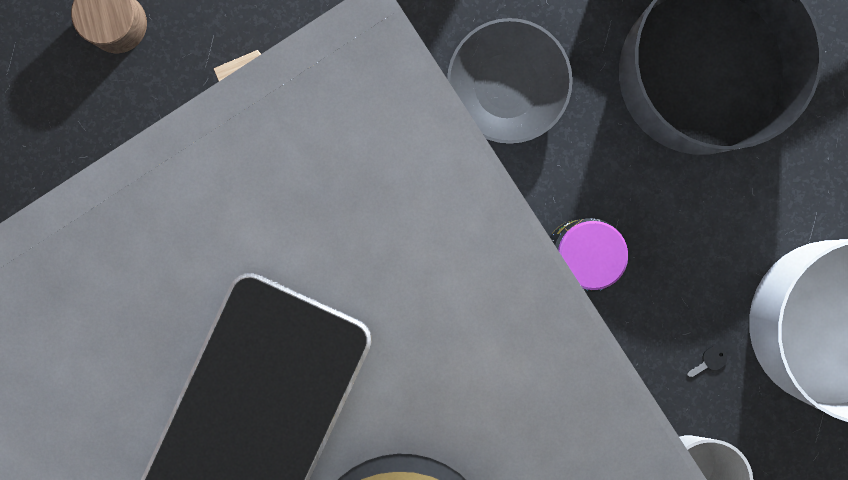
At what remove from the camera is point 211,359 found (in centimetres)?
49.9

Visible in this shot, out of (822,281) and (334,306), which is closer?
(334,306)

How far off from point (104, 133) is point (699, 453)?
26.42 inches

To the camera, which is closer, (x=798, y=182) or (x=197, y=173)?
(x=197, y=173)

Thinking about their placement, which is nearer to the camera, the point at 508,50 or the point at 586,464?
the point at 586,464

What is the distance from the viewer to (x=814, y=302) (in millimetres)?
1063

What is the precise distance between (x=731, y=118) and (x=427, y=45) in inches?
12.21

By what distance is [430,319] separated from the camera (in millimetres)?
507

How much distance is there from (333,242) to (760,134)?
642mm

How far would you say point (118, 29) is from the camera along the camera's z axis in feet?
3.335

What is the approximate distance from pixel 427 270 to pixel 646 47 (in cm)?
63.1

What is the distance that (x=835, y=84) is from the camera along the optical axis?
1067mm

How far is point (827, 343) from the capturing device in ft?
3.487

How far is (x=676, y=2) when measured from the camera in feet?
3.485

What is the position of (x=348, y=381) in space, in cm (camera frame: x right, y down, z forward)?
(-3.5, 6.6, 49.9)

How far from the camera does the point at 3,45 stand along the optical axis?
3.499 ft

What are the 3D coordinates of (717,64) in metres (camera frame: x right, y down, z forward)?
(0.291, -0.174, 1.062)
